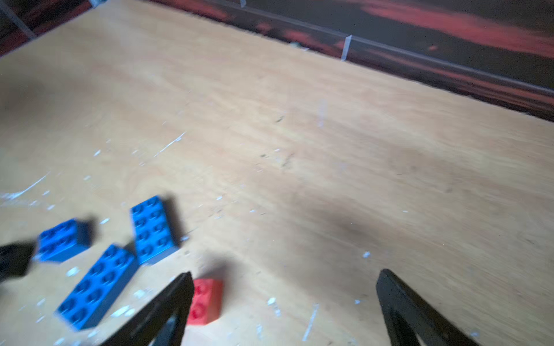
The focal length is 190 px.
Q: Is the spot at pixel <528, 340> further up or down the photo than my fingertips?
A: down
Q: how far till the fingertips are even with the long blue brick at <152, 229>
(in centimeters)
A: 9.4 cm
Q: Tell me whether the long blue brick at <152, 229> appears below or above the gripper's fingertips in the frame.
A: above
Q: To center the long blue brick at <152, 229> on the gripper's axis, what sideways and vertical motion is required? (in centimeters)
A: left 13.6 cm, down 5.4 cm
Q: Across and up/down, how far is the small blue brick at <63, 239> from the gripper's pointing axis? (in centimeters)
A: left 22.9 cm, down 6.2 cm
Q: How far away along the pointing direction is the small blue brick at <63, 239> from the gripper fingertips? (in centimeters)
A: 8.8 cm
